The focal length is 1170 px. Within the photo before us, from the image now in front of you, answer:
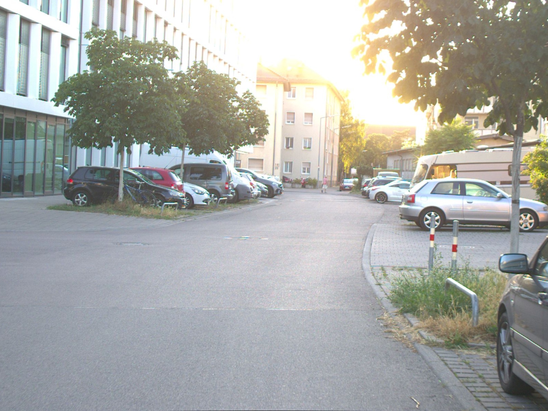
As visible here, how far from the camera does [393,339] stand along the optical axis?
11.6 m

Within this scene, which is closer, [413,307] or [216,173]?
[413,307]

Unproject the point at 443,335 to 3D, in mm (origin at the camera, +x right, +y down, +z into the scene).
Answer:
(1619, 1238, 11254)

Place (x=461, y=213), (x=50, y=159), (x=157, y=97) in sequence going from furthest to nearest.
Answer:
(x=50, y=159), (x=157, y=97), (x=461, y=213)

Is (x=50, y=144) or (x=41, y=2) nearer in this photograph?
(x=41, y=2)

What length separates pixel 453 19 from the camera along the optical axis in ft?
36.1

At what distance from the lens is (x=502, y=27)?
12848 mm

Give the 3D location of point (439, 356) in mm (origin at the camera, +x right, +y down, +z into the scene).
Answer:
(1459, 1322, 10394)

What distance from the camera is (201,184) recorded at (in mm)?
45361

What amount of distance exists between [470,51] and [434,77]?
0.62 m

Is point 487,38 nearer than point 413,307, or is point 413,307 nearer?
point 487,38

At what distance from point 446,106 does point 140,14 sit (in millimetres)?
50765

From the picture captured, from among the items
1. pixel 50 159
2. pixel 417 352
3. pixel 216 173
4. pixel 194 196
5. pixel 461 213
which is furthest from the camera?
pixel 50 159

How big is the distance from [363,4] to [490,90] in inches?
60.2

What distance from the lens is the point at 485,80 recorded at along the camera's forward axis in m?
11.2

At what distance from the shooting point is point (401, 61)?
11522mm

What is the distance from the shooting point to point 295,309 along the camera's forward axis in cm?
1409

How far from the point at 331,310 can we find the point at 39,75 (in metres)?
33.5

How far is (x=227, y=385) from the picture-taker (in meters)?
8.93

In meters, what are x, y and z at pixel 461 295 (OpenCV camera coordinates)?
(1.95, 0.93, 12.19)

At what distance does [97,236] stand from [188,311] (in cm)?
1430

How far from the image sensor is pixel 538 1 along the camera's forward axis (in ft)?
37.6

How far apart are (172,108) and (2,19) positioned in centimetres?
762
